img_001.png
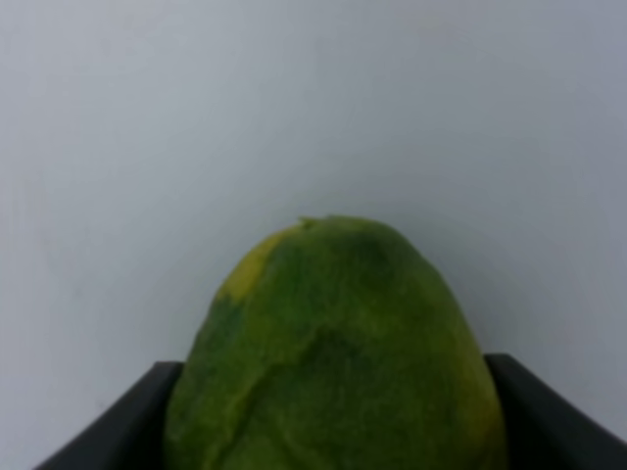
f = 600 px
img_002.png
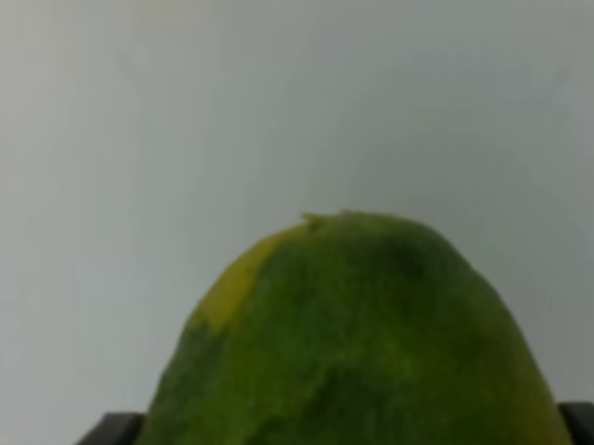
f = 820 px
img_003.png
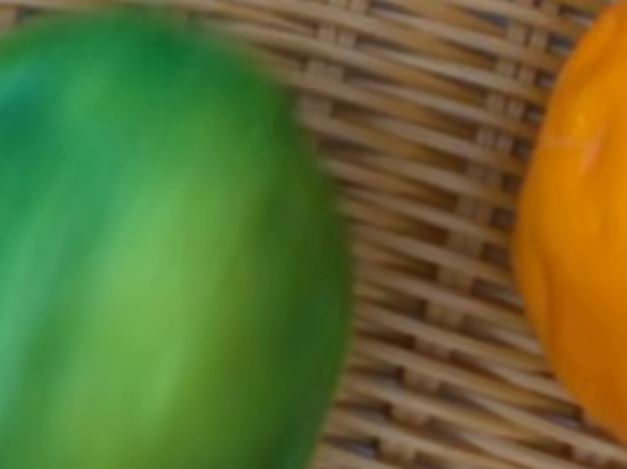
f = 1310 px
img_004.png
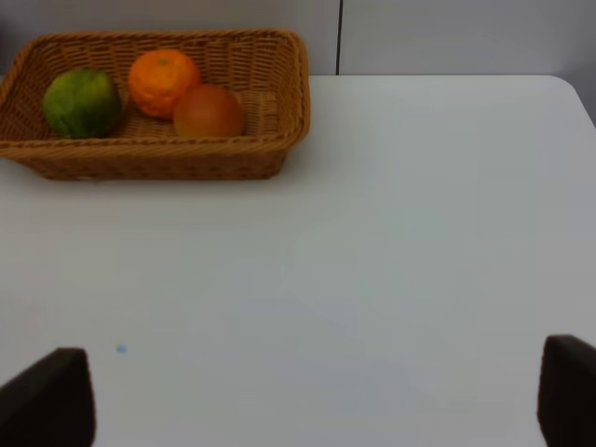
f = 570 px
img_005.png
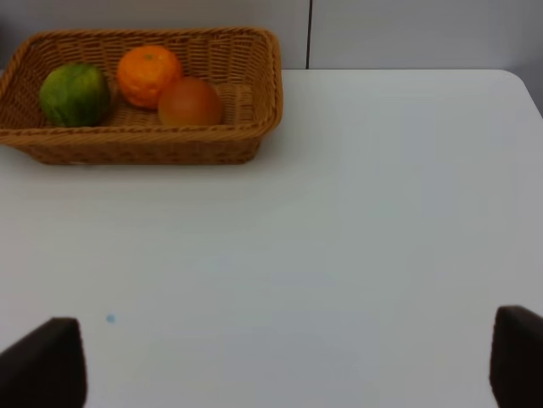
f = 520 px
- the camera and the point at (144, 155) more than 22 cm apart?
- yep
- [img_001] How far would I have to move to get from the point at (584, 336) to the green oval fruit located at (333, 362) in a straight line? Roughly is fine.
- 8 cm
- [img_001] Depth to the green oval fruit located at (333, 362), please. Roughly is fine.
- 8 cm
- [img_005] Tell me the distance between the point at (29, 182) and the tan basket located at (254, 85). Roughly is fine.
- 26 cm
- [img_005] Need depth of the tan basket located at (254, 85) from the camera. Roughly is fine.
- 60 cm
